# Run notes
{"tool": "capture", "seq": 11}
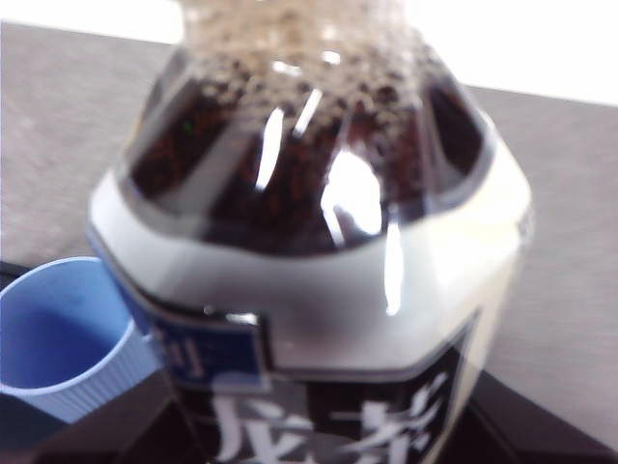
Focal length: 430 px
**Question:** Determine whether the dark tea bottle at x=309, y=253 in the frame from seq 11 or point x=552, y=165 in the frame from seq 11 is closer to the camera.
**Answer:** The dark tea bottle at x=309, y=253 in the frame from seq 11 is nearer the lens.

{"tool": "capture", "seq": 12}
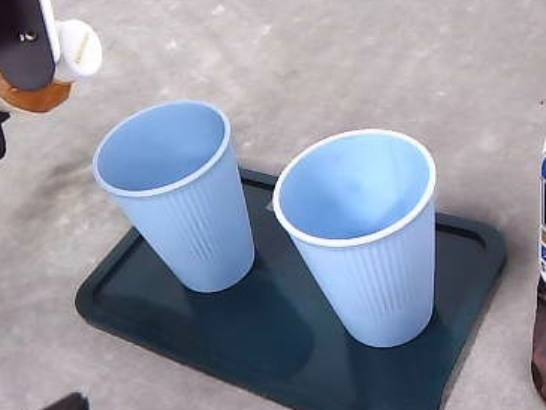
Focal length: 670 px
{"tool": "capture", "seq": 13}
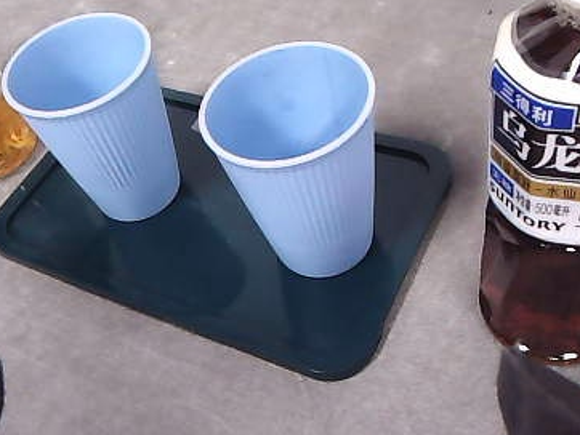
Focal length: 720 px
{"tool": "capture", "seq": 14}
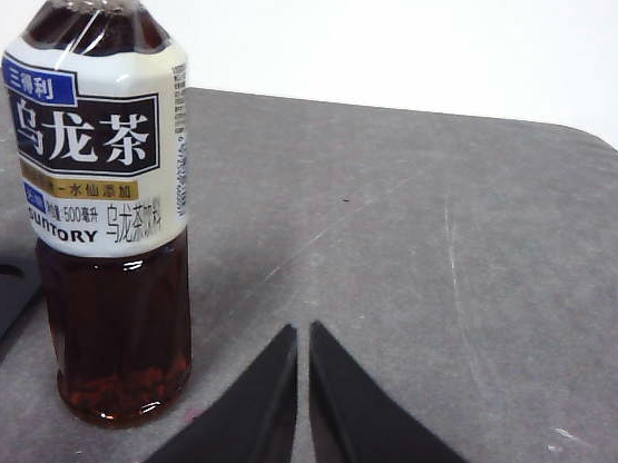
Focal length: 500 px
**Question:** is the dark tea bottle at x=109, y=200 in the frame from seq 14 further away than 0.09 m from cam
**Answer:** yes

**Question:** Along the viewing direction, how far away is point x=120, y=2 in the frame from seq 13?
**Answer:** Maybe 0.605 m.

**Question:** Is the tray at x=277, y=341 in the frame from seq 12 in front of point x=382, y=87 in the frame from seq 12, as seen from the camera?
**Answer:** yes

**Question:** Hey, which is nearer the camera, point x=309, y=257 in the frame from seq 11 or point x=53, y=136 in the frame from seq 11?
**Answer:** That's point x=309, y=257 in the frame from seq 11.

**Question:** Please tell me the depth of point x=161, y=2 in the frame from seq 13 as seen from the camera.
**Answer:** It's about 0.594 m away.

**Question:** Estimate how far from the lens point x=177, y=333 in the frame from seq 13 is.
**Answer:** The depth is 0.395 m.

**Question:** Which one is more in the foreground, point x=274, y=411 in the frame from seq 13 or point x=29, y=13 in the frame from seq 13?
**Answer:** Point x=274, y=411 in the frame from seq 13, it seems.

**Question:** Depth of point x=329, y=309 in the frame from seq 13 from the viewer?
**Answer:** Approximately 0.382 m.

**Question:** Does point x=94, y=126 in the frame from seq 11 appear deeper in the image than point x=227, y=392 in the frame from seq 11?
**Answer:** yes

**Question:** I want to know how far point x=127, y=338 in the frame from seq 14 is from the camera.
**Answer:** It's 0.213 m away.

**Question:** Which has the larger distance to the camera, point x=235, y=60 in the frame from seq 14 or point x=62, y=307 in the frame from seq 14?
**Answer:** The farther one is point x=235, y=60 in the frame from seq 14.

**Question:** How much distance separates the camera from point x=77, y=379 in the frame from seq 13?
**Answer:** Approximately 0.388 m.

